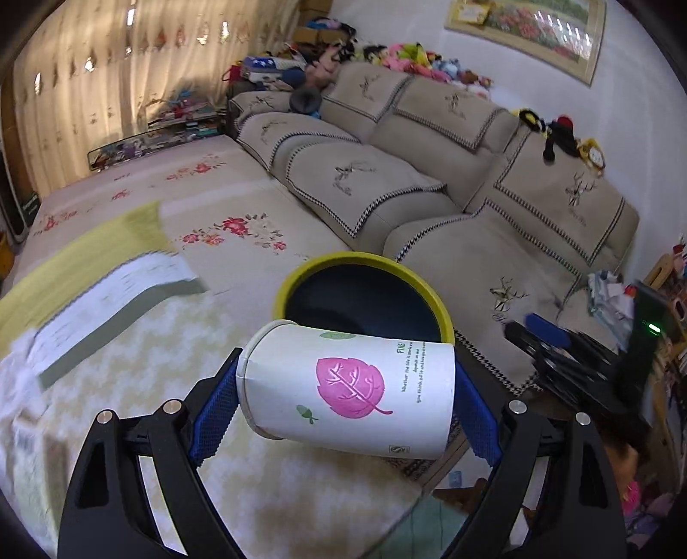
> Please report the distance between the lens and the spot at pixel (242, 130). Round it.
The z-distance from the camera to the spot at pixel (242, 130) is 158cm.
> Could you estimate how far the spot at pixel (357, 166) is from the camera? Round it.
Along the camera's viewing axis, the spot at pixel (357, 166) is 109cm out.
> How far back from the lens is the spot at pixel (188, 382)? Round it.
The distance between the lens and the spot at pixel (188, 382) is 18cm.
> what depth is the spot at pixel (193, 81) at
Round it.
The distance between the lens and the spot at pixel (193, 81) is 166cm.
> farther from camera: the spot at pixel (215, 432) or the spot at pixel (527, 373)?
In this photo, of the spot at pixel (215, 432) and the spot at pixel (527, 373), the more distant one is the spot at pixel (527, 373).
